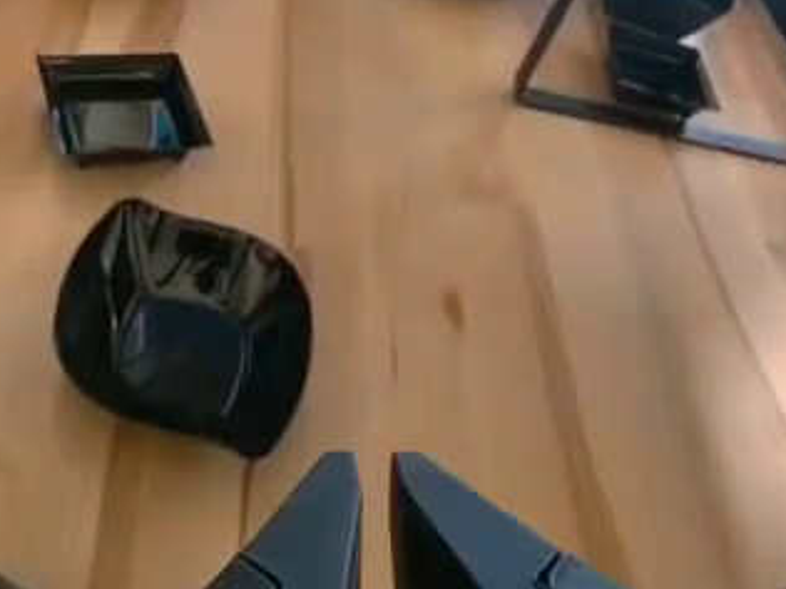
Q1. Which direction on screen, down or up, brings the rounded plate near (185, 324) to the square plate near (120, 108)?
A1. up

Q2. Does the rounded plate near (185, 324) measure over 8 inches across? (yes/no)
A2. no

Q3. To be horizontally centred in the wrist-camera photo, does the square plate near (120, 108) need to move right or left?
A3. right

